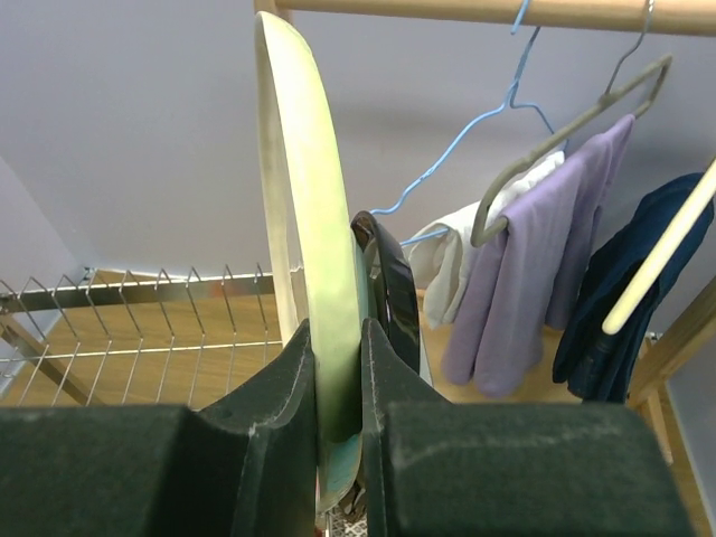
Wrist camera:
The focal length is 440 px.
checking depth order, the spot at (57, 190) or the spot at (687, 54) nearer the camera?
the spot at (687, 54)
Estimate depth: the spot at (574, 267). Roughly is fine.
56 centimetres
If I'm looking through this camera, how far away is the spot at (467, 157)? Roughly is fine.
61 centimetres
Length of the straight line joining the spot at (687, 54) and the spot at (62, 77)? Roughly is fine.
79 centimetres
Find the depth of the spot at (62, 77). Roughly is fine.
62 centimetres
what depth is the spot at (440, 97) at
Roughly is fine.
55 centimetres
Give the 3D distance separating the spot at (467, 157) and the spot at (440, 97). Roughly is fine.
10 centimetres
